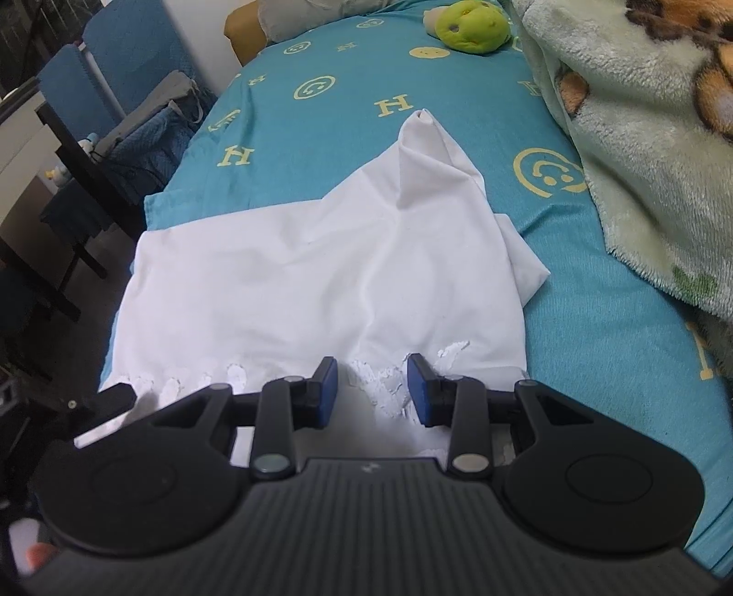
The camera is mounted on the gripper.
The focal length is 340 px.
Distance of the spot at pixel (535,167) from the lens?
25.3 cm.
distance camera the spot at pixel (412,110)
34.8 cm.
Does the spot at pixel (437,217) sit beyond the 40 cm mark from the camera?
No.
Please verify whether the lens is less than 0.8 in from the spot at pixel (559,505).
No.
